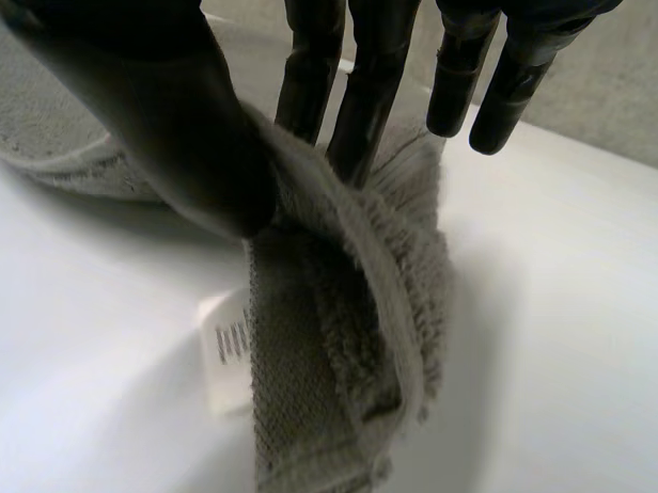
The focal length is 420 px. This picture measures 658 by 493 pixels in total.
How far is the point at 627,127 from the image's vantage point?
0.521 m

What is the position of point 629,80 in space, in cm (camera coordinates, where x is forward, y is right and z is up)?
(50.4, 36.2, 20.0)

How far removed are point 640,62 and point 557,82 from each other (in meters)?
0.087

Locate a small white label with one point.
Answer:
[225,353]

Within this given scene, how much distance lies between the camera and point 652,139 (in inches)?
20.18

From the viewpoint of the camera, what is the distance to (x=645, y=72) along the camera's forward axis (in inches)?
19.40

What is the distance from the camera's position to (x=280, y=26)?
73.9 centimetres

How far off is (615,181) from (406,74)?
339 mm

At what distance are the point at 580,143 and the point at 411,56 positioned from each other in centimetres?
27.0

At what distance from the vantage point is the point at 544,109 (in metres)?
0.564

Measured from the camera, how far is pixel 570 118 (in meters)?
0.551

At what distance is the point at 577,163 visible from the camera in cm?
46.7

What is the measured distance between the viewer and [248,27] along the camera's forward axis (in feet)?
2.530

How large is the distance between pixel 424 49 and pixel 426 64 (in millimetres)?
21

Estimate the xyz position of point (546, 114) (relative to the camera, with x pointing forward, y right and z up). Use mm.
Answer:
(565, 293, 178)
